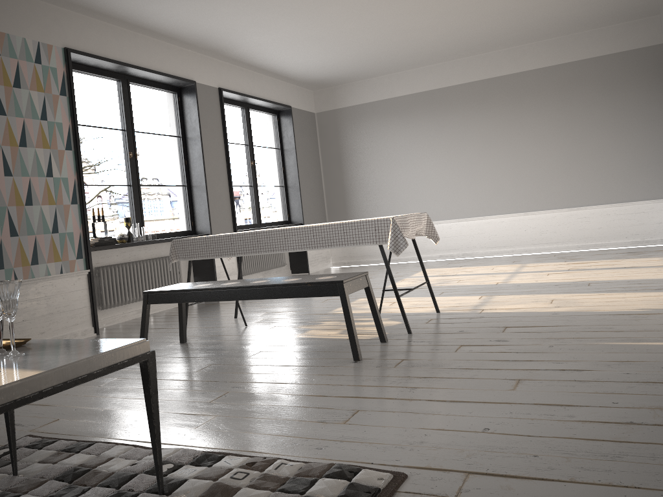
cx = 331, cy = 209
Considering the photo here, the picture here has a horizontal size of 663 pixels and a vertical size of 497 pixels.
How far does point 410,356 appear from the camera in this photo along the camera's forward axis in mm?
3202

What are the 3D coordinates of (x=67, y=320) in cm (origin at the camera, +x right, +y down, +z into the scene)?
(-228, 96, 494)

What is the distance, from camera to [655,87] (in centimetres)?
755

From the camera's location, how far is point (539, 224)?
27.0 ft

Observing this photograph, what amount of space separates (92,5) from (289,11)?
1891 millimetres

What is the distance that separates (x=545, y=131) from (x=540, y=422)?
676 cm

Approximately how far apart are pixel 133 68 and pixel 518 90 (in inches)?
209

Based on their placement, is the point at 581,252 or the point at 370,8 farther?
the point at 581,252

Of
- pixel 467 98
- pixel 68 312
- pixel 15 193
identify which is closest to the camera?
pixel 15 193

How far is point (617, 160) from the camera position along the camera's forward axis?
7.76 m

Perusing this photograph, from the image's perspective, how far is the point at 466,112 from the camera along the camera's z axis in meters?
8.62

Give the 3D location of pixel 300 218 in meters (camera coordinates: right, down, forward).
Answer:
(-0.48, 0.14, 8.87)

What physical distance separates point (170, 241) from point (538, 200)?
5.15 meters

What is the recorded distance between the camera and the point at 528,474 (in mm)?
1695

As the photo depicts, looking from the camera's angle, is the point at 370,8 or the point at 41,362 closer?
the point at 41,362

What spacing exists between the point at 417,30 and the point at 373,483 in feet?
20.4

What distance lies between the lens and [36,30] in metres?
4.97

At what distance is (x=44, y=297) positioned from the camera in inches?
188

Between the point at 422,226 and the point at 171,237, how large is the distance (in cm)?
331

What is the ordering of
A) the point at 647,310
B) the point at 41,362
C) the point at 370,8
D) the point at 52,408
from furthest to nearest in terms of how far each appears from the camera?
the point at 370,8
the point at 647,310
the point at 52,408
the point at 41,362

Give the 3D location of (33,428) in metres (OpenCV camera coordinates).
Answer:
(-1.38, 1.02, 2.66)

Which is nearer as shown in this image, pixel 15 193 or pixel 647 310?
pixel 647 310

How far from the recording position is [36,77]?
4923 mm
